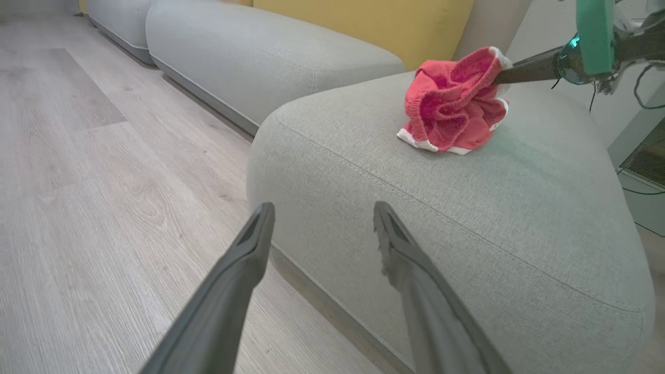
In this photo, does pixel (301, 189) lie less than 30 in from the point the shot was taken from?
yes
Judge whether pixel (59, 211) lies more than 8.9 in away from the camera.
yes
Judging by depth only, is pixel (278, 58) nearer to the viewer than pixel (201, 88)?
yes
